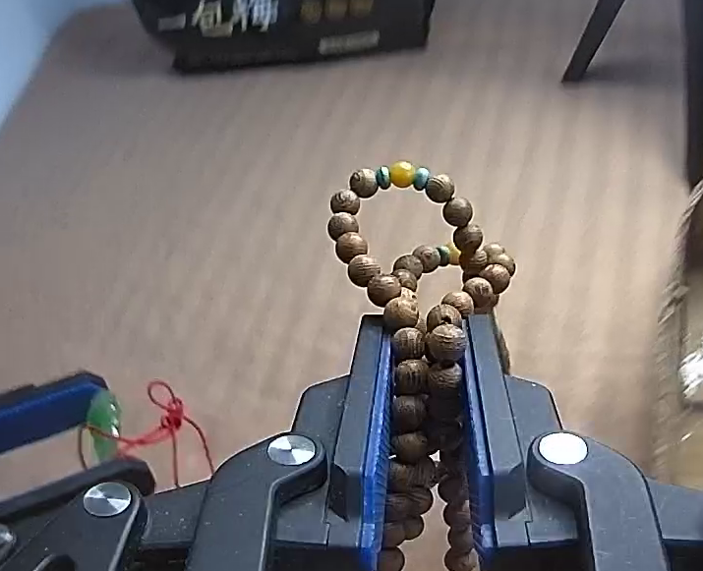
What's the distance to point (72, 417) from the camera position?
18.2 centimetres.
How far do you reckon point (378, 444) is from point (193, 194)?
36.8 centimetres.
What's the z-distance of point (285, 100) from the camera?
44.4 centimetres.
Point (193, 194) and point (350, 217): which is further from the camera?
Point (193, 194).
